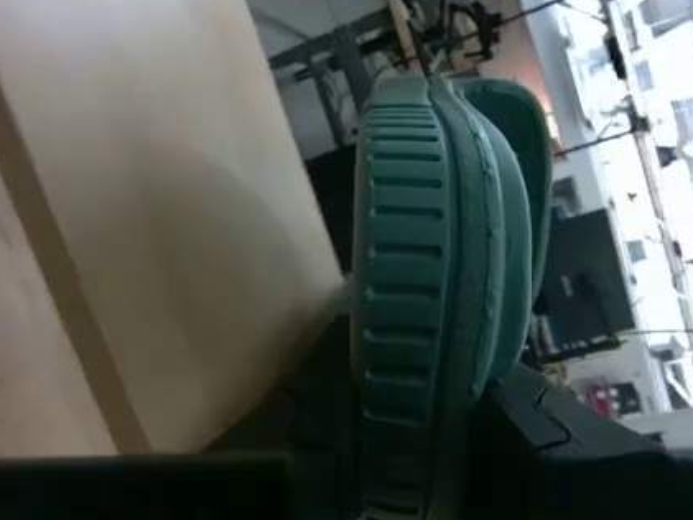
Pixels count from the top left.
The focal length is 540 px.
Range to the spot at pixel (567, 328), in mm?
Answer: 2897
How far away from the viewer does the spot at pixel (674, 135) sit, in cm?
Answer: 406.5
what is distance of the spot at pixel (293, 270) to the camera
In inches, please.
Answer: 10.9
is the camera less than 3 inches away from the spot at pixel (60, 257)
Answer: No.
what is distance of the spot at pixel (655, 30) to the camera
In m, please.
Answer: 3.969
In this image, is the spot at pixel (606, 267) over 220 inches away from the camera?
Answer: No.
